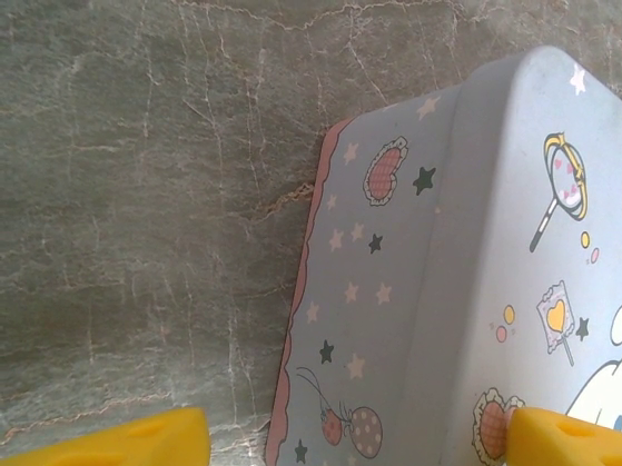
Distance of the tin seen at 523,256 from the lens?
1) 0.09m 2) 0.62m 3) 0.33m 4) 0.17m
1) 0.09m
Sideways adjustment for the tin seen at 523,256?
1) 0.03m to the right 2) 0.03m to the left
1) 0.03m to the right
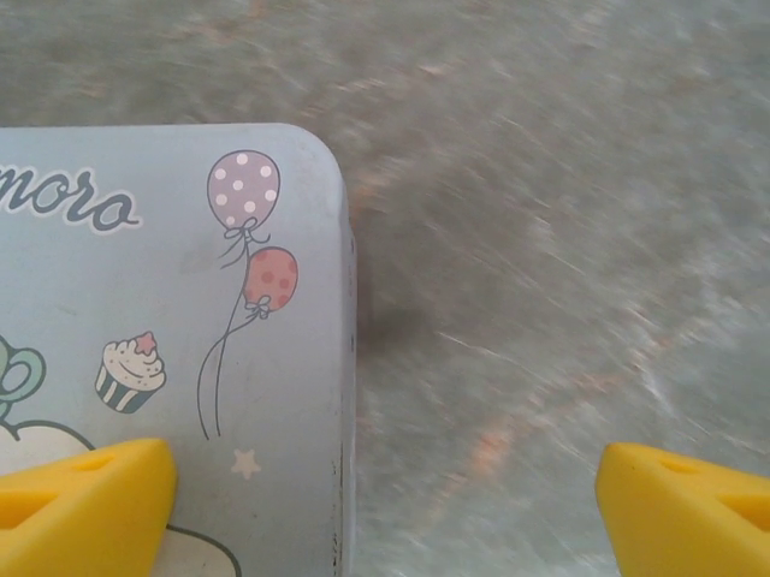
Distance of the pastel-blue rectangular cartoon tin seen at 157,325 from the lens?
1) 0.05m 2) 0.02m 3) 0.09m
3) 0.09m
Sideways adjustment for the pastel-blue rectangular cartoon tin seen at 157,325?
1) 0.04m to the right 2) 0.04m to the left
2) 0.04m to the left
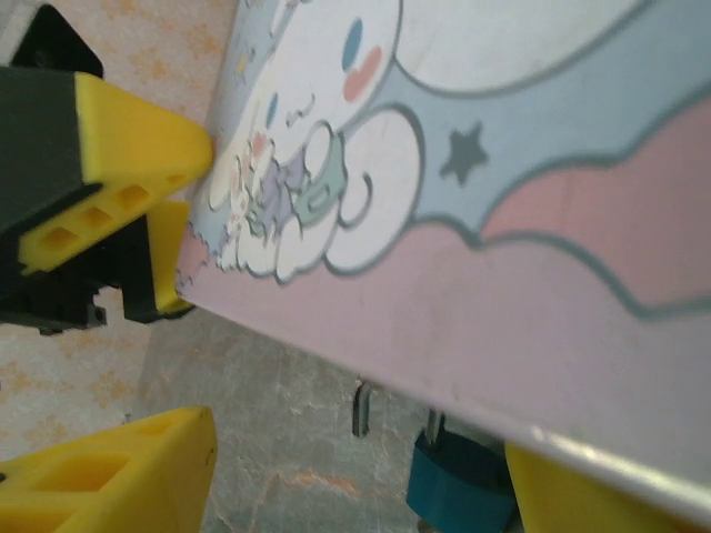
Distance of the padlock seen at 457,490 from the lens?
1) 0.10m 2) 0.14m
1) 0.10m
Sideways adjustment for the padlock seen at 457,490?
1) 0.02m to the left 2) 0.02m to the right
2) 0.02m to the right
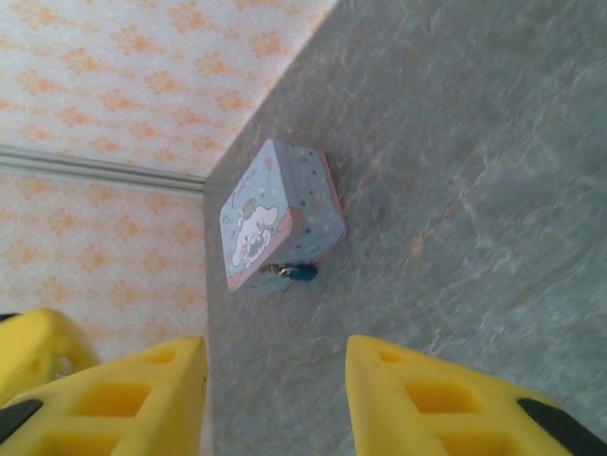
Distance of the tin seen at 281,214 from the lens?
1) 0.43m 2) 0.21m
1) 0.43m
Sideways adjustment for the padlock?
1) 0.03m to the right 2) 0.03m to the left
1) 0.03m to the right
